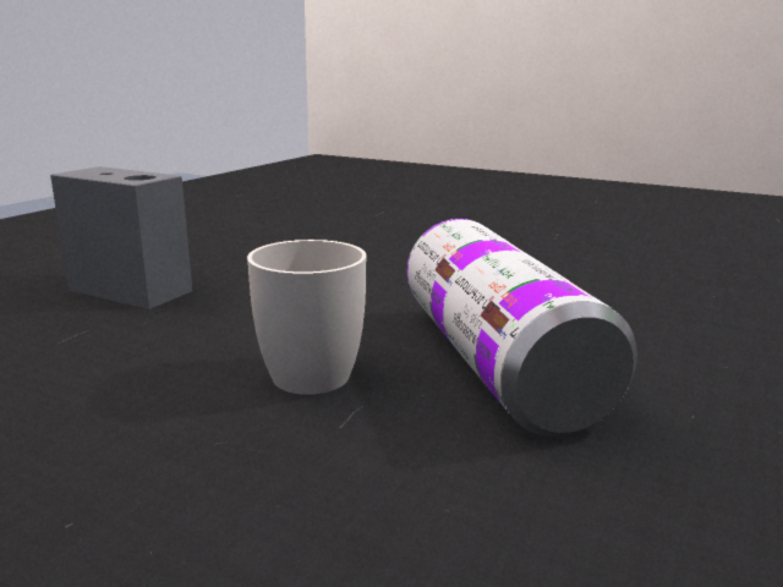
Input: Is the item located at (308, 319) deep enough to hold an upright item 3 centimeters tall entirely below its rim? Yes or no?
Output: Yes.
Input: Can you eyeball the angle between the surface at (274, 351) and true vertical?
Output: 10°.
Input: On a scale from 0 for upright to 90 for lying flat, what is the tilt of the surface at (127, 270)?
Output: 0°.
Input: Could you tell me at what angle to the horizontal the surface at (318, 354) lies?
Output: 80°.
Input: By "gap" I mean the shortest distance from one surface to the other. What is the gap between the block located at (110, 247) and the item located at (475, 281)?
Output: 13 centimeters.
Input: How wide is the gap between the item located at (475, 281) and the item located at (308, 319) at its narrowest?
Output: 3 centimeters.
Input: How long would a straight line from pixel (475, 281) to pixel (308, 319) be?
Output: 7 centimeters.
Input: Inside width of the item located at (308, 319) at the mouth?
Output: 4 centimeters.
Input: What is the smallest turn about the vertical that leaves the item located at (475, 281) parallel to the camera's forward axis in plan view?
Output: 14°.
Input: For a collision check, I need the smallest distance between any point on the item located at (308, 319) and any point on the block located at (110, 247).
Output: 10 centimeters.
